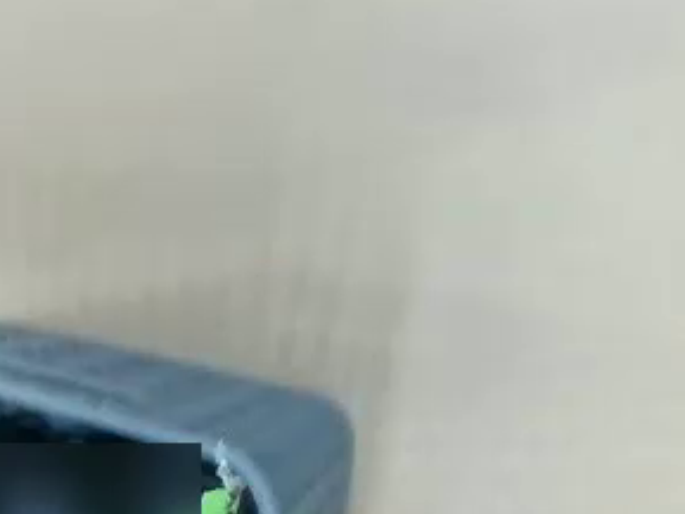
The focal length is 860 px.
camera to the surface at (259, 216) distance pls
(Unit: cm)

37 cm

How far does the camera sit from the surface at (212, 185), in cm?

37 cm

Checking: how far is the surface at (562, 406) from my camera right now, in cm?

34 cm

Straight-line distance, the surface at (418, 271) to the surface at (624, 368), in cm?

9 cm

